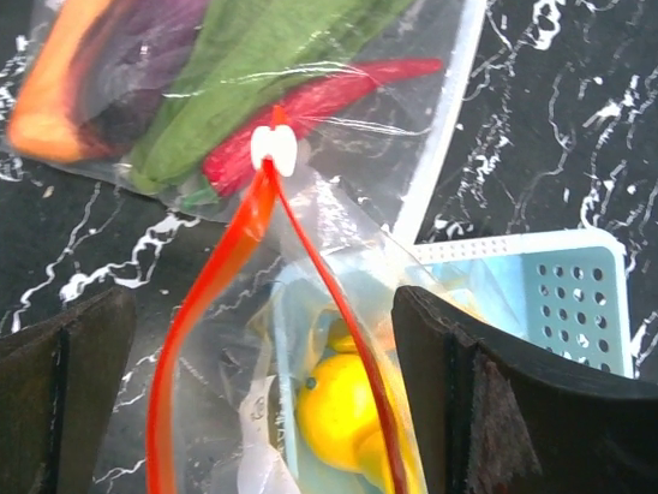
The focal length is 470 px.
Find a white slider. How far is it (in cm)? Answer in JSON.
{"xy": [274, 143], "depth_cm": 14.3}
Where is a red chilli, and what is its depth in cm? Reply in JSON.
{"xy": [317, 99], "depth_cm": 28.7}
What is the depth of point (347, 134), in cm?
29.2
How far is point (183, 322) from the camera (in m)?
0.15
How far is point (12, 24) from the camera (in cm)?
29.8
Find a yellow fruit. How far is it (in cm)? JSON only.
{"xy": [335, 402], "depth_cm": 24.5}
